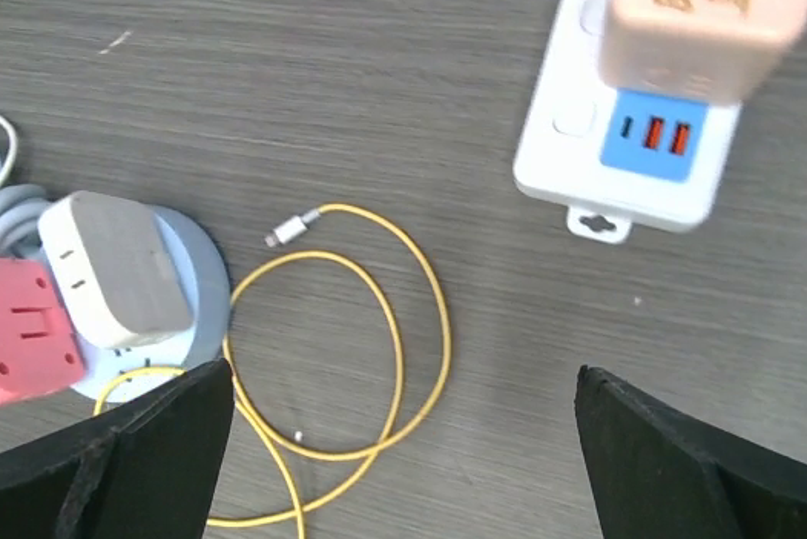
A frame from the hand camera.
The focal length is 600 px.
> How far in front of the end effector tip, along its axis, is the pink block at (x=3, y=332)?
Roughly 2.9 inches.
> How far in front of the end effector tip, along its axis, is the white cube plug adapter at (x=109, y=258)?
Roughly 3.4 inches.
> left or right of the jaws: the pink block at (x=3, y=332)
Should be left.
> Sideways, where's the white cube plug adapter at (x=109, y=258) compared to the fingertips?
I'd say 4.7 inches to the left.
